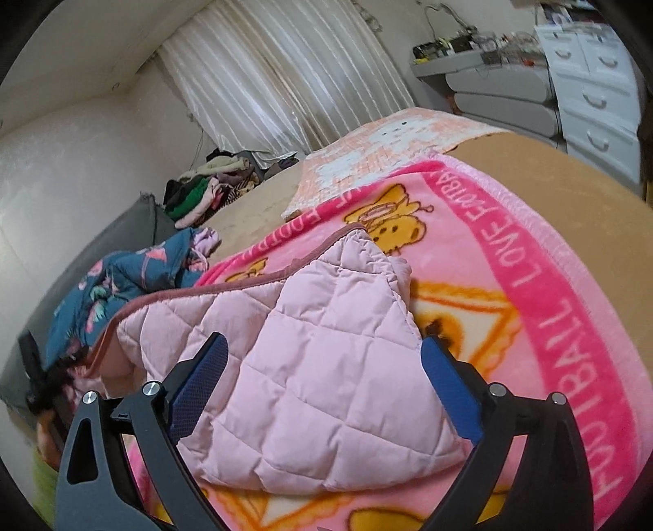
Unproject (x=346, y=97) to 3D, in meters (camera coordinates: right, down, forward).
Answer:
(0.223, -1.776, 2.154)

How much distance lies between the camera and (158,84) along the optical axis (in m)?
1.91

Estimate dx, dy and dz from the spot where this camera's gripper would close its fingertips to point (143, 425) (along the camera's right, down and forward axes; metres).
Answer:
(-0.052, 0.008, -0.084)

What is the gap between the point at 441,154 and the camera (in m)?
0.58

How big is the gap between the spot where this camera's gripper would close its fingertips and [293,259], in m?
0.47

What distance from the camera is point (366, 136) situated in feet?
3.92

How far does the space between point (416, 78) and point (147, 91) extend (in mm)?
3198

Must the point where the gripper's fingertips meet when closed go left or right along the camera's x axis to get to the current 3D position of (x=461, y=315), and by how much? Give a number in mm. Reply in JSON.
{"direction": "right", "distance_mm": 162}

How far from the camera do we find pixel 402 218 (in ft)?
1.53

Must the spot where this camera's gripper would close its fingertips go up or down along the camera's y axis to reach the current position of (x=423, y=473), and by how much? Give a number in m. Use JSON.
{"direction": "down", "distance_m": 0.099}

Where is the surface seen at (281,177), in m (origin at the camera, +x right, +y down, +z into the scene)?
(-0.272, -0.566, 1.483)

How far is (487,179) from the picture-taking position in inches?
15.87

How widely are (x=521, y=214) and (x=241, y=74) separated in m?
2.80

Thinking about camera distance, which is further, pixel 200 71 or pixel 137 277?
pixel 200 71

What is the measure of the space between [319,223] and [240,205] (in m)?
1.08

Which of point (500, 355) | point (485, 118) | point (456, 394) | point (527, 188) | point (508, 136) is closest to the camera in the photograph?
point (456, 394)

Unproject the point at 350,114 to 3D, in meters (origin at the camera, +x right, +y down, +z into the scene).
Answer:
(0.269, -1.612, 2.274)

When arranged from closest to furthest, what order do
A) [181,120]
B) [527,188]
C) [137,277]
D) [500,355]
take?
1. [500,355]
2. [527,188]
3. [137,277]
4. [181,120]

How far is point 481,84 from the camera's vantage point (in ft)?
3.56

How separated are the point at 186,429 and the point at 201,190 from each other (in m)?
2.31

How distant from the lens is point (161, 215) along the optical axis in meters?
1.92

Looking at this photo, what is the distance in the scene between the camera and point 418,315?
0.985ft

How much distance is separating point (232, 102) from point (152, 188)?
49.92 inches

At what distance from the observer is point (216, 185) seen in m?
2.00

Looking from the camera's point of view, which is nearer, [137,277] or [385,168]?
[385,168]

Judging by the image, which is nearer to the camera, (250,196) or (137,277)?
(137,277)

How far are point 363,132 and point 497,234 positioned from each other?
3.987 feet
